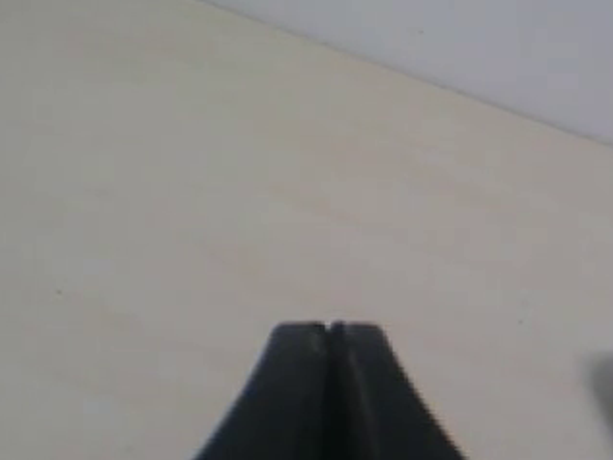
camera to point 167,0 distance pls
Round it. Reply in plain English.
Around 0.68 metres.
Would point 608,325 be farther from the viewpoint than point 339,101? Yes or no?
No.
How far is point 167,0 to point 339,101? Round it. Reply in plain English.
Approximately 0.16 metres.
Depth of point 205,254 from the viewer? Round it. Reply in plain English.
Its depth is about 0.45 metres.
Relative to point 306,445, how far back does point 99,288 sit? Round it. Reply in plain English.
By about 0.33 metres.
Tell me if point 457,70 is beyond 1.2 metres from the camera. Yes or no?
No.
